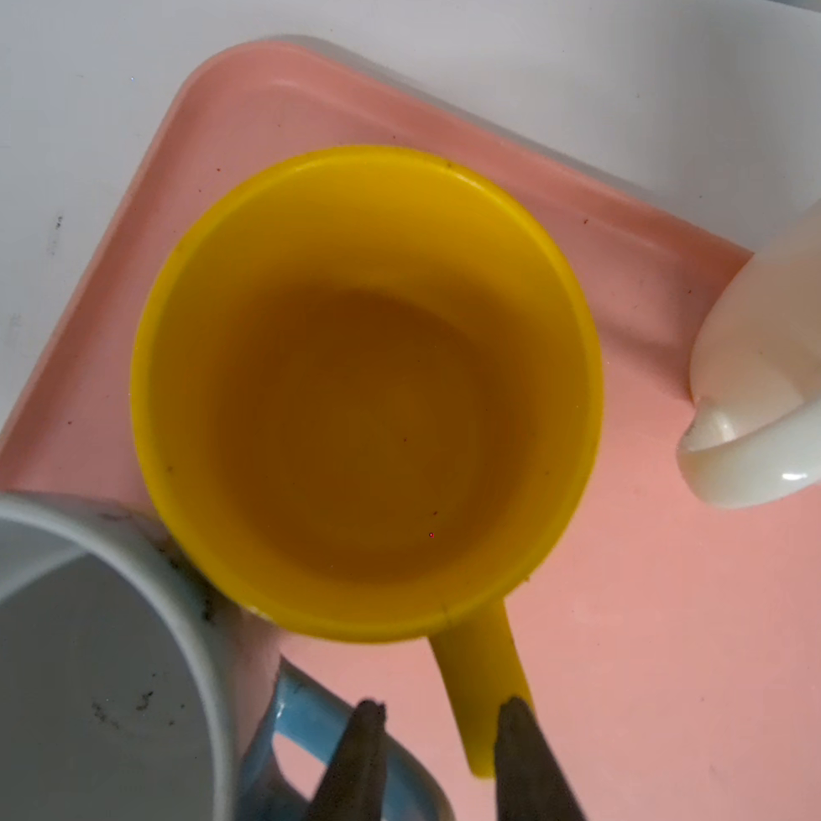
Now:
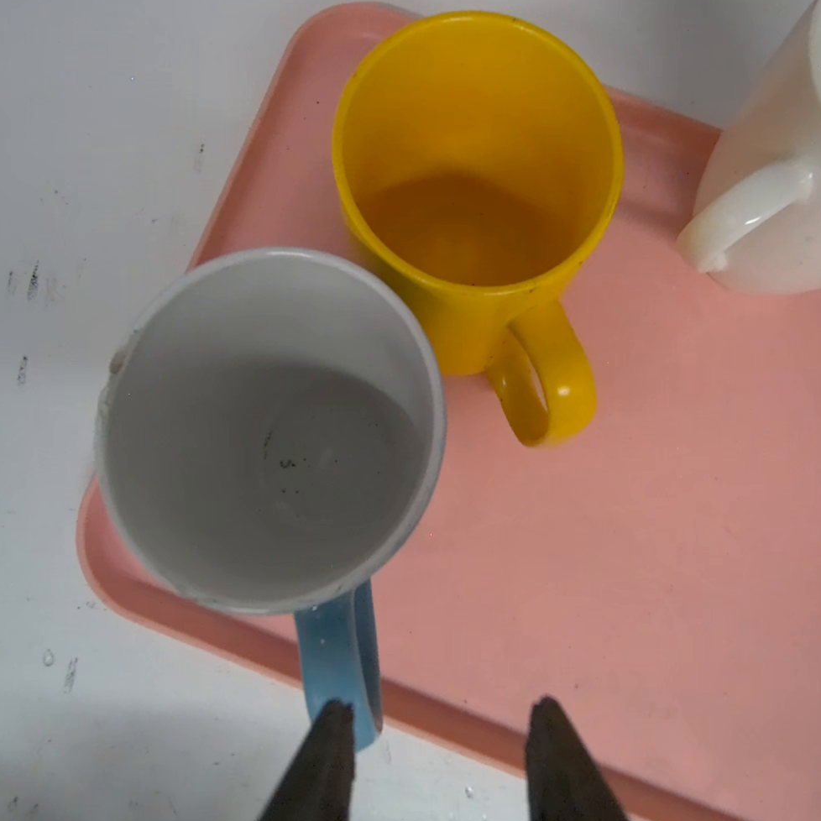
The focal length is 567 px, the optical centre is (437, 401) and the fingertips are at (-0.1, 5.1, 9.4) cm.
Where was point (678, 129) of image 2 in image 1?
[684, 240]
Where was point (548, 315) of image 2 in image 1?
[487, 621]
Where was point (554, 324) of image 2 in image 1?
[493, 637]
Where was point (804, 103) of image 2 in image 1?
out of view
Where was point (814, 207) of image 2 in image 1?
out of view
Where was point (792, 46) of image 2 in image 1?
out of view
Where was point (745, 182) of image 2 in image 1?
[792, 423]
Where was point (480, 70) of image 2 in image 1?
[404, 221]
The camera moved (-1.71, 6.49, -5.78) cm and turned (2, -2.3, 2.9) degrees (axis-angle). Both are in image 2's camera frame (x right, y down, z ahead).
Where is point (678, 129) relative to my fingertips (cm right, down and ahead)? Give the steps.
Match in image 1: (684, 240)
Lens distortion: small, but non-square pixels can throw off triangulation
Depth by eye ≈ 26.2 cm
Right of the camera ≈ 11.2 cm
Down from the camera ≈ -11.8 cm
From the fingertips = (right, down, depth) − fingertips = (11.2, -11.8, 26.2) − (-0.1, 5.1, 9.4) = (11.3, -16.9, 16.8) cm
Is that point where the fingertips would close? no
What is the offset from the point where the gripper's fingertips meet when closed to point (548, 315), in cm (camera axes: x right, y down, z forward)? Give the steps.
Match in image 1: (487, 621)
Lens distortion: small
With the camera's turn undone = (487, 621) rotated by (-2, 2.3, -2.9) degrees = (523, 642)
Shift in y = 642 − 315 = 327 px
Pixels from centre = 642 − 401 = 241 px
Depth = (focal length × move down − pixels from centre × move ahead) / shift = (567 × 6.49 − 241 × (-5.78)) / 327 = (3679.83 − (-1392.98)) / 327 = 5072.81 / 327 = 15.5 cm
Right of the camera ≈ 3.0 cm
Down from the camera ≈ -2.2 cm
From the fingertips = (right, down, depth) − fingertips = (3.0, -2.2, 15.5) − (-0.1, 5.1, 9.4) = (3.1, -7.3, 6.1) cm
Is that point where the fingertips would close? no
